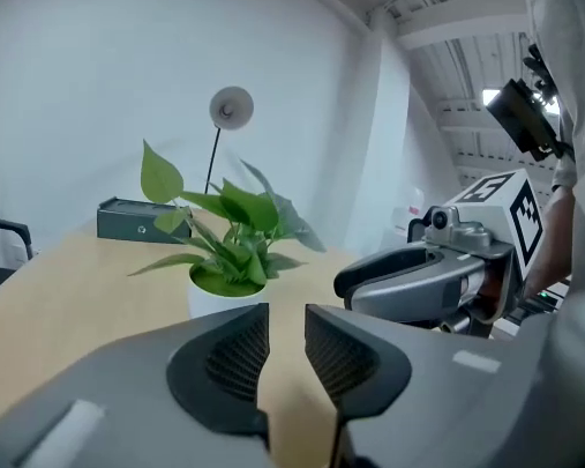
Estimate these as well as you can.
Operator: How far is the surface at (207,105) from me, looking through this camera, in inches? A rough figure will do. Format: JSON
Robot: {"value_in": 27}
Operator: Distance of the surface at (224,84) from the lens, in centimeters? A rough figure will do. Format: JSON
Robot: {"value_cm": 69}
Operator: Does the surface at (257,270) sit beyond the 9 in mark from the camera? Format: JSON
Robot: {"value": false}
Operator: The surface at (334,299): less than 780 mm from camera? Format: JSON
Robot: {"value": true}
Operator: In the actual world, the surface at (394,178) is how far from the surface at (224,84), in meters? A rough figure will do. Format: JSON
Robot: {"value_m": 1.42}
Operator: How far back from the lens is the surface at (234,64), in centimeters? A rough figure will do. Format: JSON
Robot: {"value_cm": 67}
